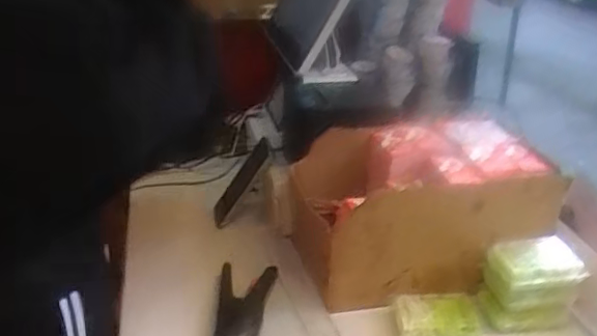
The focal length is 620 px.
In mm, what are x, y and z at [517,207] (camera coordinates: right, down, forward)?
(281, 51, 794)

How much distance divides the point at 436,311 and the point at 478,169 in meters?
0.193

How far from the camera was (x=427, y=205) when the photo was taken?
772mm

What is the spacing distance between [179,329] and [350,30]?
573mm

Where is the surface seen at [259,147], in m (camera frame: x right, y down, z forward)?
(-0.065, -0.034, 1.042)

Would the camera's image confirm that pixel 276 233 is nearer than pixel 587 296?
No

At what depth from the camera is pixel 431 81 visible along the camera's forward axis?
1.022 meters

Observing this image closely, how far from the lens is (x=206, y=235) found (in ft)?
3.181

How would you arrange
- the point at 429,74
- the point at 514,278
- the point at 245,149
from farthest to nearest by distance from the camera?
the point at 245,149, the point at 429,74, the point at 514,278

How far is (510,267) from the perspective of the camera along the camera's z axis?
76.8cm

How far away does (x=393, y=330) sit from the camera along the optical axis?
787mm

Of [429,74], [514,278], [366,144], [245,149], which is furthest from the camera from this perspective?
[245,149]

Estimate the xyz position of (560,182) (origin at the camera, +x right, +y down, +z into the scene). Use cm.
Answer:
(33.3, 1.8, 79.0)

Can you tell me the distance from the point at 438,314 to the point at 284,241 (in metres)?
0.282

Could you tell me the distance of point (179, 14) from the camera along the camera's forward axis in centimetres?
76.3

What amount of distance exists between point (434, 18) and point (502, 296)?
49.6 cm

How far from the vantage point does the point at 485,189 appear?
0.771 meters

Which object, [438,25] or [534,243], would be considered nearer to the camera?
[534,243]

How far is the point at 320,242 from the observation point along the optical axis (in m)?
0.816

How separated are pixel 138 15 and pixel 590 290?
672mm

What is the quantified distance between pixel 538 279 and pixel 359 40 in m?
0.506

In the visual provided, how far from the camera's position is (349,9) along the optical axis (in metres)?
1.045
